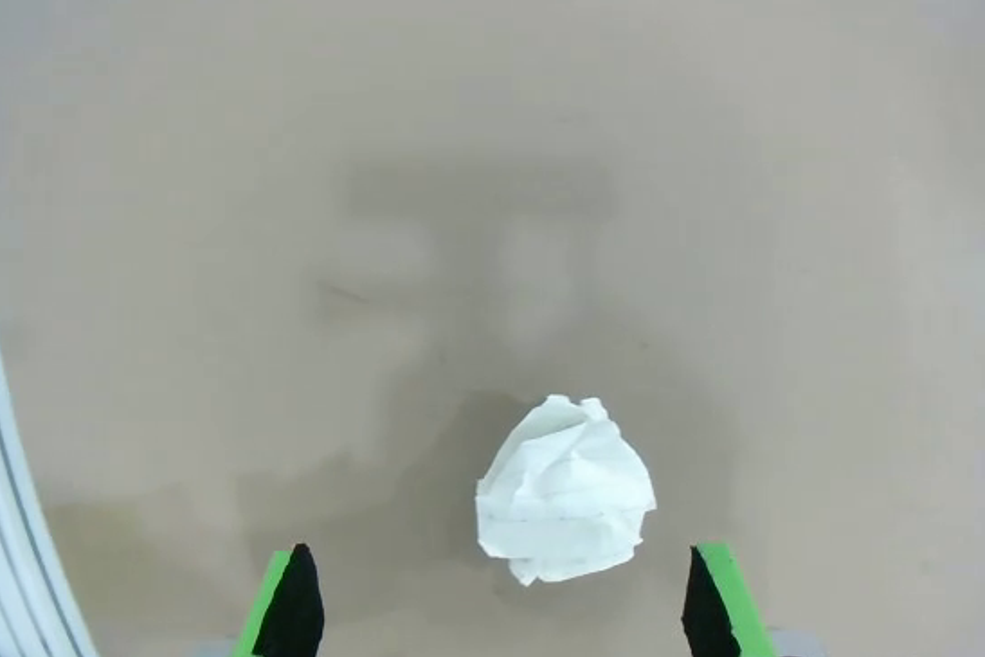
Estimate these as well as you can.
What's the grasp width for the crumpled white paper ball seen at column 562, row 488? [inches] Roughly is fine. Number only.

2

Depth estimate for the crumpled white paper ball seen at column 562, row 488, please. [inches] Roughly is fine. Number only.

6

